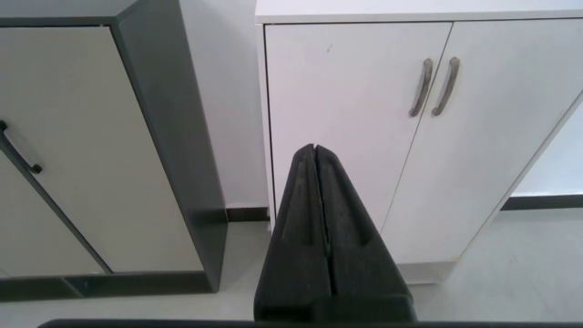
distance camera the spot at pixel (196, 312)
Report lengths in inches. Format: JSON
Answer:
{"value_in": 33.7}
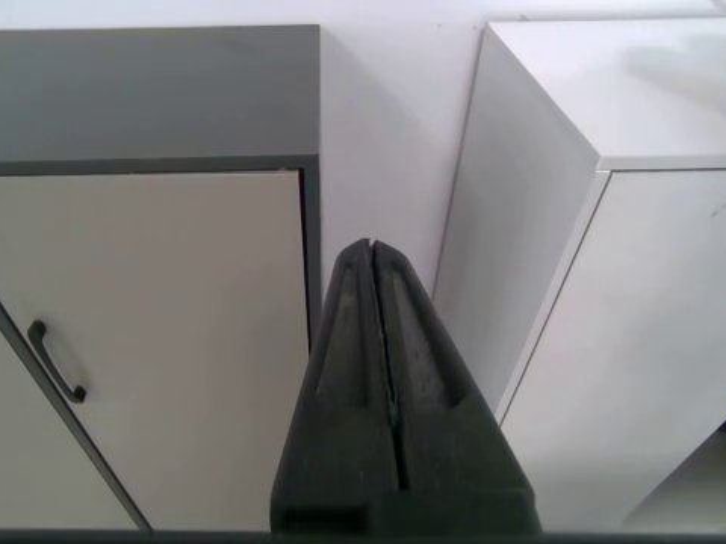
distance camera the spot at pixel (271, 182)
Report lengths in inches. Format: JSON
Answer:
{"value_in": 12.4}
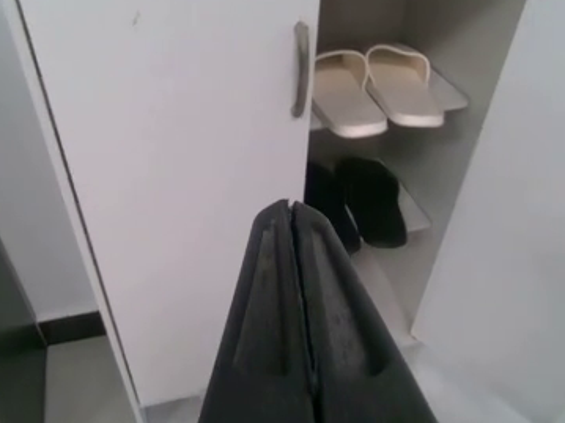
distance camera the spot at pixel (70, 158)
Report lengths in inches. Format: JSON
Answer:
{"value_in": 19.2}
